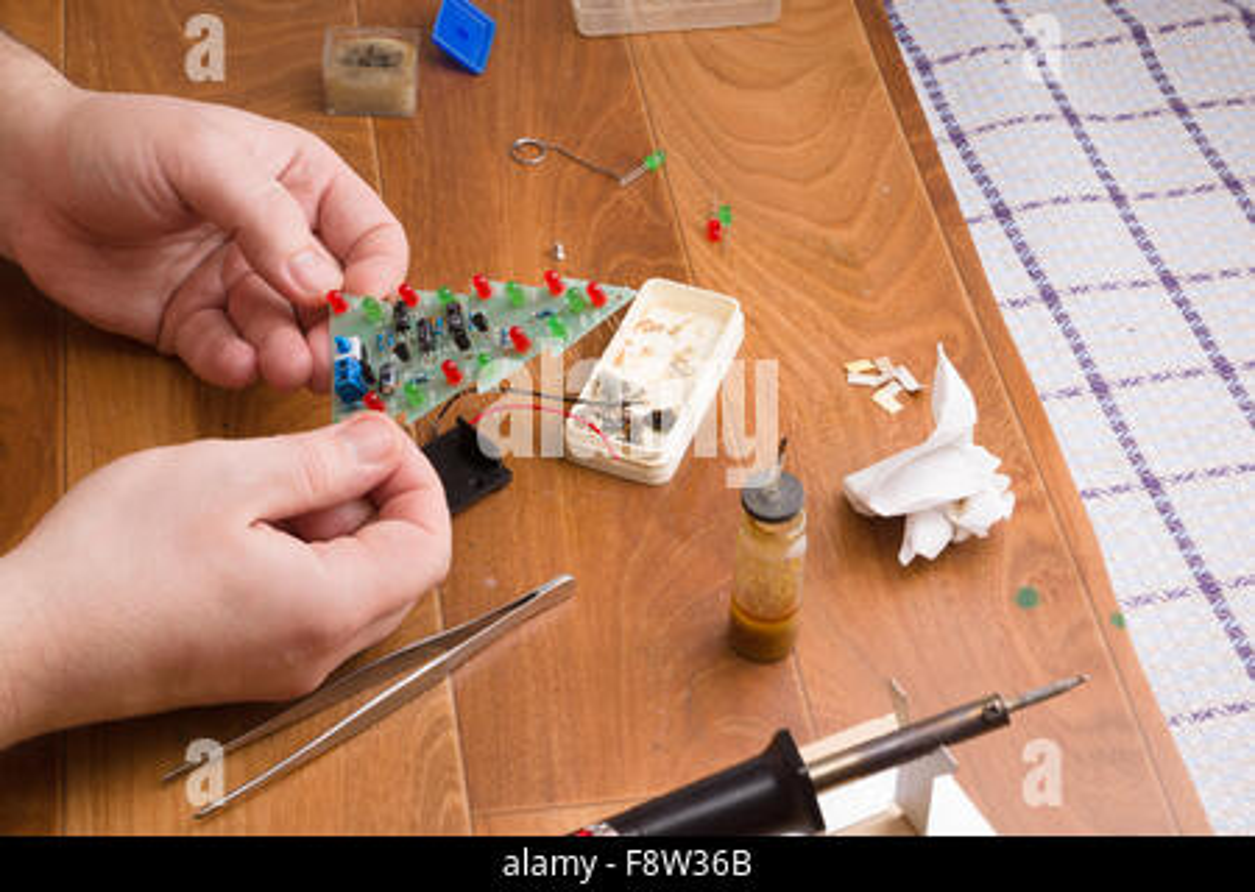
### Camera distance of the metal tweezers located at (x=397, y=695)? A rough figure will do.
It's roughly 0.55 metres from the lens.

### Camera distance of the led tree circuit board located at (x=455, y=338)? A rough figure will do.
It's roughly 0.62 metres from the lens.

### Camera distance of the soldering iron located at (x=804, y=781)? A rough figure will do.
It's roughly 0.50 metres from the lens.

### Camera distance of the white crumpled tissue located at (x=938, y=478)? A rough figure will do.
It's roughly 0.58 metres from the lens.

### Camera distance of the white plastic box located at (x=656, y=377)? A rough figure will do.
It's roughly 0.62 metres from the lens.

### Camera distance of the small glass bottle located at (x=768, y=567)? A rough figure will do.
It's roughly 0.55 metres from the lens.

